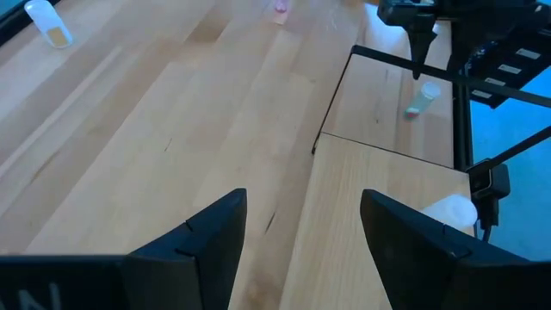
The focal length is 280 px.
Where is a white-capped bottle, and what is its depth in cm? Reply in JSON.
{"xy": [60, 42], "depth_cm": 43.5}
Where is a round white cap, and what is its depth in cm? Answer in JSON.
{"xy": [431, 89], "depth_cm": 40.1}
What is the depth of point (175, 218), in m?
0.333
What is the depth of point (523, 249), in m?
1.118
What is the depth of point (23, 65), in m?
0.418
